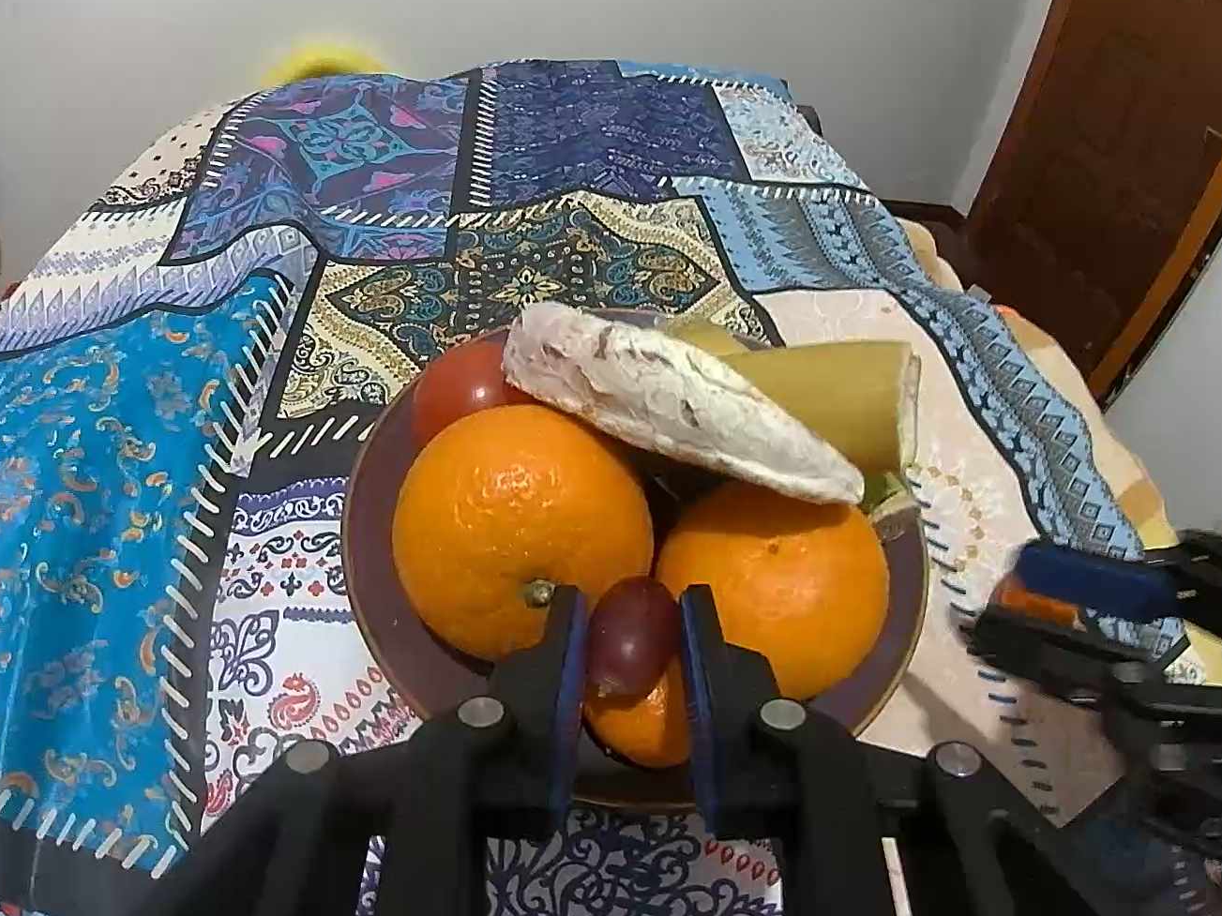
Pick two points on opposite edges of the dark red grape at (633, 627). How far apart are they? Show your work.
Real size ≈ 2.5 cm
Endpoints: (632, 695), (635, 576)
Size in pixels = sqrt((635 - 632)^2 + (695 - 576)^2) = 119 px
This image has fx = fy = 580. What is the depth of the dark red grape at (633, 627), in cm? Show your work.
Depth = focal length * real size / size in pixels = 580 * 2.5 / 119 = 12.2 cm
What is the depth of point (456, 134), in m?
0.377
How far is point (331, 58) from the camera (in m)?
0.815
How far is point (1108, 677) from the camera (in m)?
0.090
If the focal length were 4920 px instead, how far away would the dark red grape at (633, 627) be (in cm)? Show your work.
Depth = focal length * real size / size in pixels = 4920 * 2.5 / 119 = 103.4 cm
